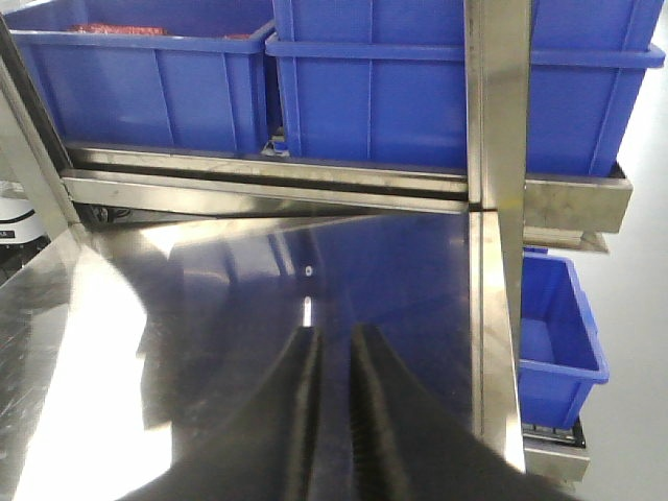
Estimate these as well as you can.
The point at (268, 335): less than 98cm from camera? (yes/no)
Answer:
Yes.
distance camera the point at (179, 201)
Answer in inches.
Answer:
29.0in.
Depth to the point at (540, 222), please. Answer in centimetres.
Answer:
68.6cm.
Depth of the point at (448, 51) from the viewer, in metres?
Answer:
0.616m.
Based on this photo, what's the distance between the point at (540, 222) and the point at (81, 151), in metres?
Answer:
0.658m.
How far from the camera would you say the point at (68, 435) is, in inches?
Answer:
16.3in.
